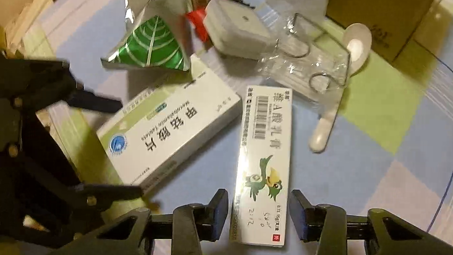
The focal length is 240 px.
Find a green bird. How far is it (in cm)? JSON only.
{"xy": [263, 162], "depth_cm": 17.8}
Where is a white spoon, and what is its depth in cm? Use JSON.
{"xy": [353, 45], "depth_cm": 23.7}
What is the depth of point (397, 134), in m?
0.214
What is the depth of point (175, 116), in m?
0.192
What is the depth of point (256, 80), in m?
0.233
